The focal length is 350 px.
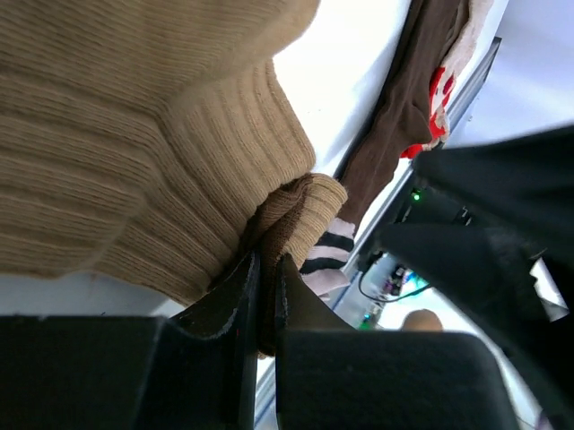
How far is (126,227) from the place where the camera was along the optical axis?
9.1 centimetres

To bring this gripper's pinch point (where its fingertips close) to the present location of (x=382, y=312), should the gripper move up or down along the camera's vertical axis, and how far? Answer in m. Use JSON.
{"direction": "down", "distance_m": 0.241}

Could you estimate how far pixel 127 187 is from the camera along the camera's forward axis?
0.08m

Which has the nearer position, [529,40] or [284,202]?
[284,202]

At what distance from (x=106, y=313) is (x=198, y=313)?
44 mm

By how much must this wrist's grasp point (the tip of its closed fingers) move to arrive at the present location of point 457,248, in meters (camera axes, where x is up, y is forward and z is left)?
(0.002, 0.029, -0.094)

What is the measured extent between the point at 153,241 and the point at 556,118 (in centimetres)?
65.1

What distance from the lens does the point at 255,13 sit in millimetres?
77

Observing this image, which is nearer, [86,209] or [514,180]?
[86,209]

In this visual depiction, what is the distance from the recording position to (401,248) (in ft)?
0.58

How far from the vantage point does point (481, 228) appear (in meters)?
0.19

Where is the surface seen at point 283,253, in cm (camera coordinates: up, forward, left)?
(-1.4, 13.8, 0.1)

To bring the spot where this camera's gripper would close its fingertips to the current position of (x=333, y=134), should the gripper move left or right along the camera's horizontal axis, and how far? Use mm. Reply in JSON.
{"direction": "right", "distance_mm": 30}

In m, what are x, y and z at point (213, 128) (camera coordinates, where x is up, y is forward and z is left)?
(0.024, 0.096, 0.020)

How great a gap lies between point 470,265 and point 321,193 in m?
0.09

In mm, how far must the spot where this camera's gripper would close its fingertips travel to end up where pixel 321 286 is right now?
102

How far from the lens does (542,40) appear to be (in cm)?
46.6

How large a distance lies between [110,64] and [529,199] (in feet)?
0.44

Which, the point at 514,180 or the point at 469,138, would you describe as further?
the point at 469,138

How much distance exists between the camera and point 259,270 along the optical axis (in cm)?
11.8

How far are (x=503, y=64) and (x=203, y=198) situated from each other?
0.59 metres

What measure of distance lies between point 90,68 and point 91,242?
0.04m

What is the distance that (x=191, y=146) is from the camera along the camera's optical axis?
0.304 feet

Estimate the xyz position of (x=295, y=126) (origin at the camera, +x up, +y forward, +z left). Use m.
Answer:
(0.032, 0.123, -0.003)

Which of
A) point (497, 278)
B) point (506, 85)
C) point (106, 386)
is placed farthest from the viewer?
point (506, 85)

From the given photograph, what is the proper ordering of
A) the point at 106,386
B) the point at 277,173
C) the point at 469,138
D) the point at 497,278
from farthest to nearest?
the point at 469,138 > the point at 497,278 > the point at 277,173 > the point at 106,386

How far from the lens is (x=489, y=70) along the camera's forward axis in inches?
21.17
